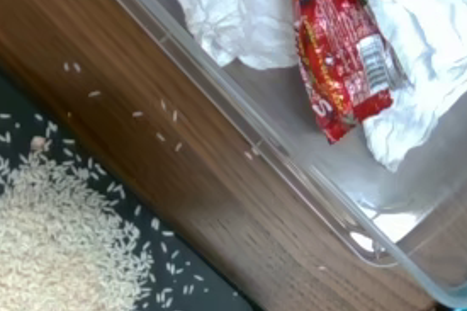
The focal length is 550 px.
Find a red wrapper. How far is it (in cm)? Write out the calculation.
Position in the image: (347, 65)
Edge pixels: (298, 33), (367, 11)
Apparent span = √((367 − 298)² + (33 − 11)²) = 72 px
Actual span ≈ 4.1 cm
Distance = focal length × actual span / apparent span = 550 × 4.1 / 72 = 31.3 cm
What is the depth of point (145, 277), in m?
0.35
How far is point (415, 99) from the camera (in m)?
0.33
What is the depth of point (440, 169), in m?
0.35
